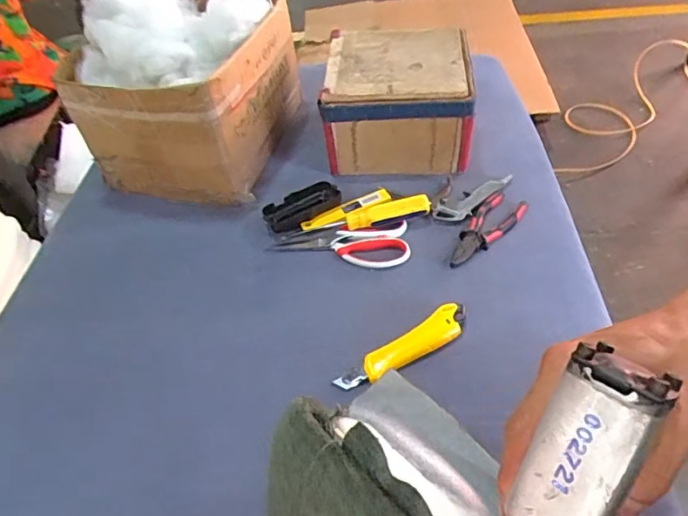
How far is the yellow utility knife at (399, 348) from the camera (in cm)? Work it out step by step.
Opposite edges: (342, 390), (464, 309)
Physical span across the view ≈ 16.1 cm
Span in the image = √((464 − 342)² + (390 − 309)²) = 146 px
Focal length ≈ 520 px
Depth = focal length × physical span / span in the image = 520 × 16.1 / 146 = 57.3 cm
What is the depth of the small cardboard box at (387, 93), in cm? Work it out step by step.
Opposite edges: (317, 101), (475, 101)
Physical span across the view ≈ 24.4 cm
Span in the image = 475 − 317 = 158 px
Depth = focal length × physical span / span in the image = 520 × 24.4 / 158 = 80.3 cm
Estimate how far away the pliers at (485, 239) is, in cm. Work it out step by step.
Opposite edges: (451, 267), (524, 201)
Physical span across the view ≈ 13.0 cm
Span in the image = √((524 − 451)² + (267 − 201)²) = 98 px
Depth = focal length × physical span / span in the image = 520 × 13.0 / 98 = 69.0 cm
